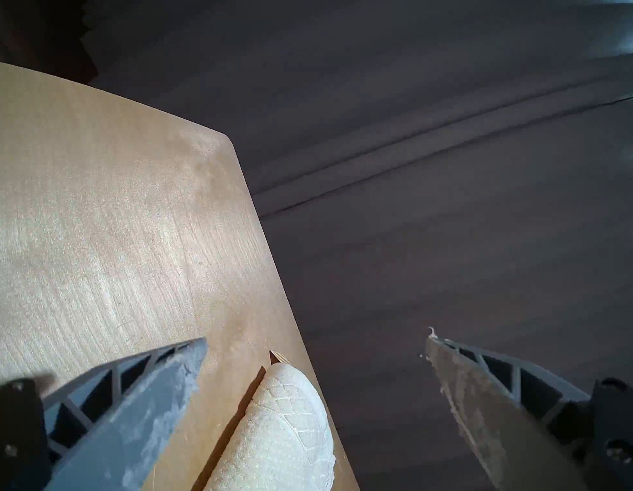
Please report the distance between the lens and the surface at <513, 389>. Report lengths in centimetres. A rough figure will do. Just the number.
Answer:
7
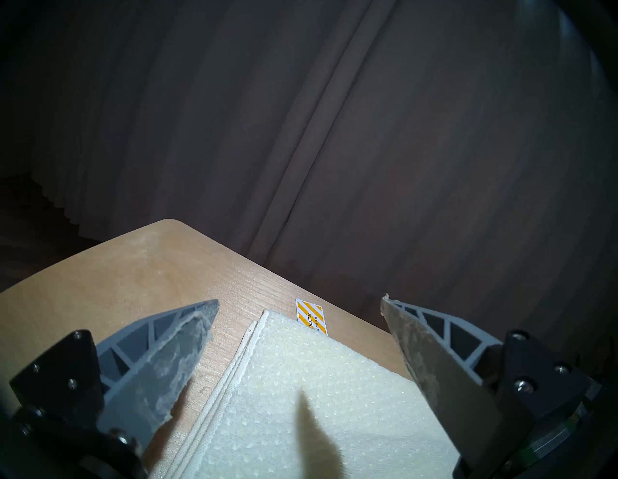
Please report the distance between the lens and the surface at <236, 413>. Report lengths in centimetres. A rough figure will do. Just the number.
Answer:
14
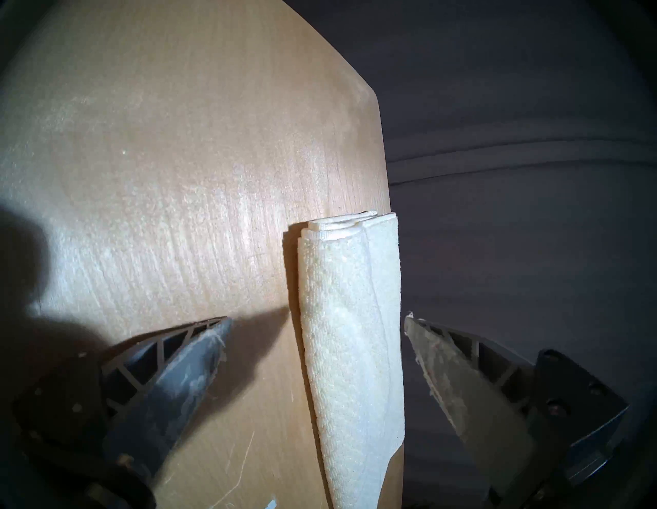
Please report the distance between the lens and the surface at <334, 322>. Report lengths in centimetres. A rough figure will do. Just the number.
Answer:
17
